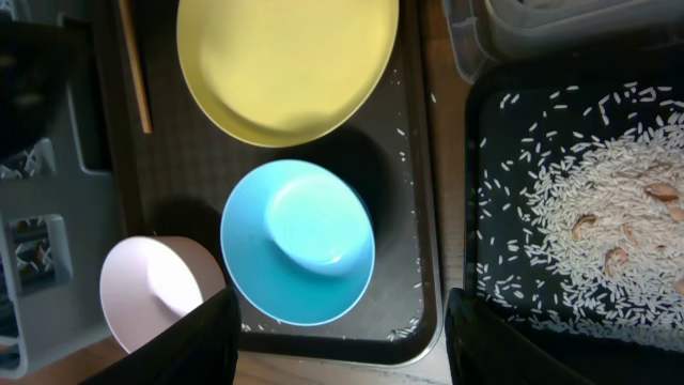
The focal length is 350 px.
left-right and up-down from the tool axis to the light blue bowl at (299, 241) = 3.4 cm to the left, then 8.8 cm down.
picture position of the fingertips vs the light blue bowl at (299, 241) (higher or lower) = Lower.
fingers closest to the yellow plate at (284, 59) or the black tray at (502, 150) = The black tray.
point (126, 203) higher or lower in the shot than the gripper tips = Higher.
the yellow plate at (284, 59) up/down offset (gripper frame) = 5.2 cm up.
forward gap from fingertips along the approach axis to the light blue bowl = 17.6 cm.
